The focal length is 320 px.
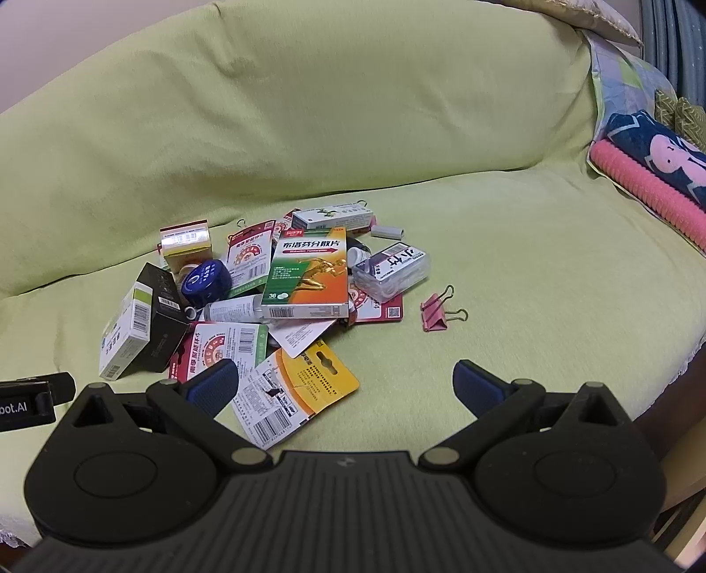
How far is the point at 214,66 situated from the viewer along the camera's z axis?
47.3cm

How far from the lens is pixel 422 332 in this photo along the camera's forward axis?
34.6 centimetres

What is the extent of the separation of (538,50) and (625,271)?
56.0 centimetres

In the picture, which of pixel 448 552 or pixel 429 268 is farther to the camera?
pixel 429 268

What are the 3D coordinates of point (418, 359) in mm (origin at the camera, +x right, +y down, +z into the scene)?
(73, 79, 322)

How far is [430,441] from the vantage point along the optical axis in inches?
10.10

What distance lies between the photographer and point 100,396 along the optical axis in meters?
0.070

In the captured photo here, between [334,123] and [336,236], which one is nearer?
[336,236]

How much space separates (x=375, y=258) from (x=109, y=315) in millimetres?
421

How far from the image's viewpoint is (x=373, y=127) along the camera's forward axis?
580mm

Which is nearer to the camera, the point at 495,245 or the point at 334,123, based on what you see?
the point at 495,245

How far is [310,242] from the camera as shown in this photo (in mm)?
386

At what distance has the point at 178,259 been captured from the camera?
0.426 metres

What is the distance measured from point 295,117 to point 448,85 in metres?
0.314

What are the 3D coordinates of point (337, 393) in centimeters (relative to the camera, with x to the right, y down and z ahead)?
(-0.8, 10.0, 28.1)

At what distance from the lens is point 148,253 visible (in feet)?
1.865

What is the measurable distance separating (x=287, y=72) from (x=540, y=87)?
59.0 centimetres

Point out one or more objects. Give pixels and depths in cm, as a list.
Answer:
- blue round tin (206, 282): 36.8 cm
